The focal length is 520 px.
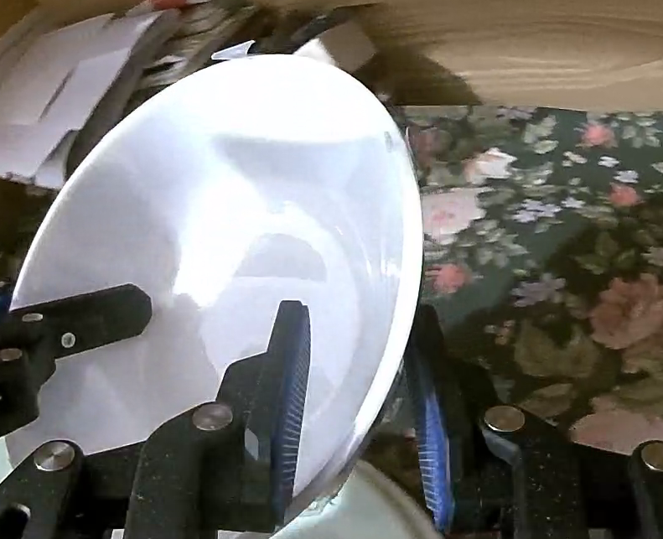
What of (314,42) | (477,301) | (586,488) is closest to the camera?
(586,488)

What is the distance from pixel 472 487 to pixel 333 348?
0.081m

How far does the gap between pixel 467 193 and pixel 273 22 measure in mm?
201

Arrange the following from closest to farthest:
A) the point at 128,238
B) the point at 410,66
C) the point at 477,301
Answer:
1. the point at 128,238
2. the point at 477,301
3. the point at 410,66

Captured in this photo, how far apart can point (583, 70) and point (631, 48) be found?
1.59 inches

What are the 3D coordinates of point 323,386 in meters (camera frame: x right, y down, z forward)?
(-0.002, 0.034, 0.147)

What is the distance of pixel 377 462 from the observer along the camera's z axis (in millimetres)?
237

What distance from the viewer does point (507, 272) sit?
28.0 centimetres

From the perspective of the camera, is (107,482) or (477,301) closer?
(107,482)

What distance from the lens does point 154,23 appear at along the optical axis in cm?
31.5

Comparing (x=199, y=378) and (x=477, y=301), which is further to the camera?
(x=477, y=301)

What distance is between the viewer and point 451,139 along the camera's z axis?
33.9 cm

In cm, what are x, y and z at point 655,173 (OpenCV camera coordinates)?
(21.2, -5.7, 28.8)

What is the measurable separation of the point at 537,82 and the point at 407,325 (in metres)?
0.312

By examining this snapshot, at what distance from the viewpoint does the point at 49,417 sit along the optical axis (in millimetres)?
146

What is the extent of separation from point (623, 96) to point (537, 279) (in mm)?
164

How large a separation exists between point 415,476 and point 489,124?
0.773ft

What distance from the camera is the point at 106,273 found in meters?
0.176

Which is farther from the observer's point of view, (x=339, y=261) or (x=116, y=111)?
(x=116, y=111)

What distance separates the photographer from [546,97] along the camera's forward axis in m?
0.341

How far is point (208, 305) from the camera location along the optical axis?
17.7 cm

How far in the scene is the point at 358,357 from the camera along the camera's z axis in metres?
0.142

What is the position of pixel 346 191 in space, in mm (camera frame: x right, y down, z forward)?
(4, -23, 150)
